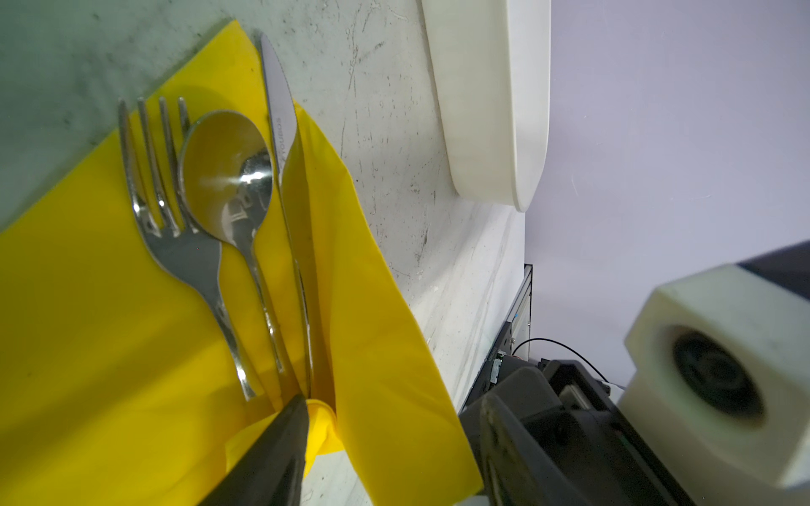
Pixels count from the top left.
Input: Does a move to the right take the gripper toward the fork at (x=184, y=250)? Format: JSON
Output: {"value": false}
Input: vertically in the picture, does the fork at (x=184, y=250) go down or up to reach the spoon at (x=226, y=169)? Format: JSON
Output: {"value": "up"}
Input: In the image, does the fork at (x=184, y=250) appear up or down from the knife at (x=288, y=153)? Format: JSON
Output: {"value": "down"}
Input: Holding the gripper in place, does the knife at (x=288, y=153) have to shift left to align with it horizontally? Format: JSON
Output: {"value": false}
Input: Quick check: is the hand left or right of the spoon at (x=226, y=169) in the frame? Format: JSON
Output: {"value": "right"}
